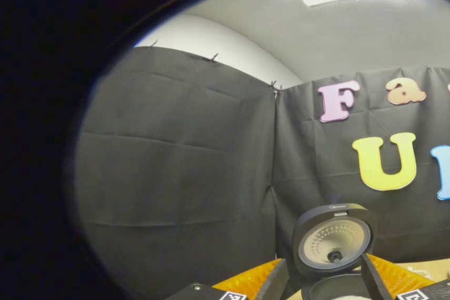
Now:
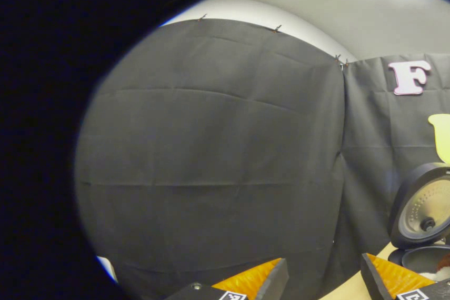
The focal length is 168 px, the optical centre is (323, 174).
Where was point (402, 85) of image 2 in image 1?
[329, 111]
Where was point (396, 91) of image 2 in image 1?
[322, 118]
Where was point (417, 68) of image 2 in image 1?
[345, 90]
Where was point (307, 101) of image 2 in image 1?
[234, 138]
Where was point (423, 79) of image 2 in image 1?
[350, 102]
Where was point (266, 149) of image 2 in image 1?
[196, 190]
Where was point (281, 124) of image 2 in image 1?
[208, 165]
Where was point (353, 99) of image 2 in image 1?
[282, 130]
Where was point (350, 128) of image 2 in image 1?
[279, 160]
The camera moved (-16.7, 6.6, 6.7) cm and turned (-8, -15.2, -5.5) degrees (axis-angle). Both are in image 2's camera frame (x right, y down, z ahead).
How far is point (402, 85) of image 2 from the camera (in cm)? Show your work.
In image 1: (329, 111)
Lens distortion: too large to triangulate
Estimated depth ≈ 90.0 cm
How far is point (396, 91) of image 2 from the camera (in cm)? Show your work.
In image 1: (322, 118)
Lens distortion: too large to triangulate
Estimated depth ≈ 92.7 cm
